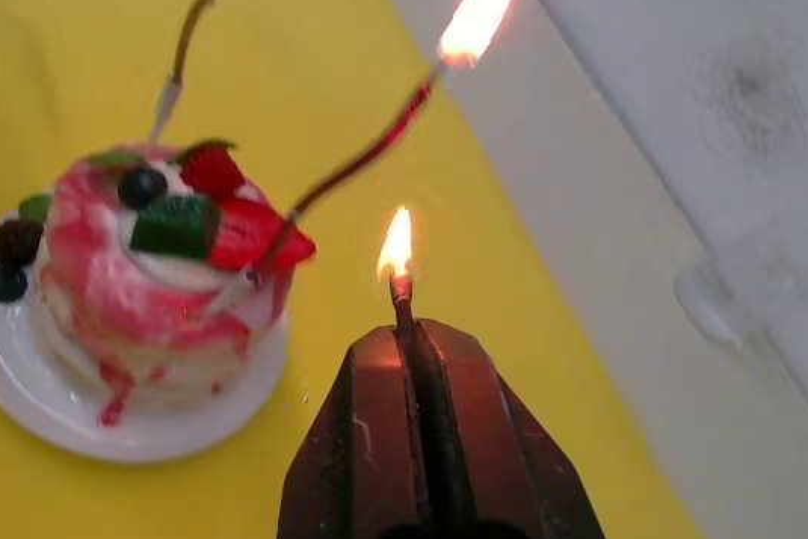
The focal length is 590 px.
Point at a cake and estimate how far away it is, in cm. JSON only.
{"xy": [153, 225], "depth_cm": 16.9}
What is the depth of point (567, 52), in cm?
60.2
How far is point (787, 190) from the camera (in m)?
0.514
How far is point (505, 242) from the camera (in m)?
0.393
